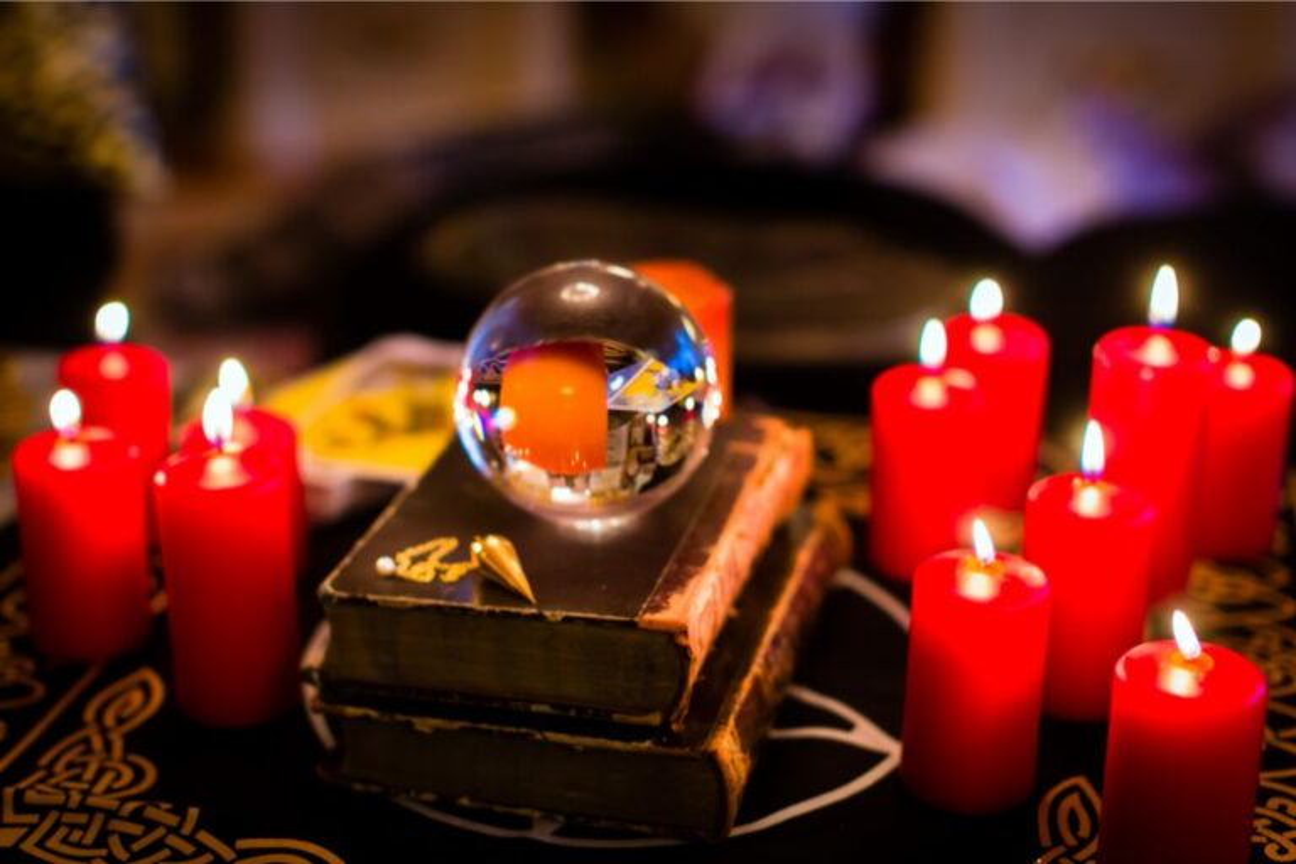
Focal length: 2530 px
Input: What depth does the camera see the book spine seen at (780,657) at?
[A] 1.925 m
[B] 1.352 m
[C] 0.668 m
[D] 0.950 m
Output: [D] 0.950 m
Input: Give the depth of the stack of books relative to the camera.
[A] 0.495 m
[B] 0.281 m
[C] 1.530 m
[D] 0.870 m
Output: [D] 0.870 m
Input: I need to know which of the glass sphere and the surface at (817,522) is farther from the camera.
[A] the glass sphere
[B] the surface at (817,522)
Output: [B] the surface at (817,522)
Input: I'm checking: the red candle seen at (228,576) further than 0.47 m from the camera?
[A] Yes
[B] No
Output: [A] Yes
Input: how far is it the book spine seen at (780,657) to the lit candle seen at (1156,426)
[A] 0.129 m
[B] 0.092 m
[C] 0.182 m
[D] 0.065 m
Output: [C] 0.182 m
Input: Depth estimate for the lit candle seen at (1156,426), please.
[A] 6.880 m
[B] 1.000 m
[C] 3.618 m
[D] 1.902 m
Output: [B] 1.000 m
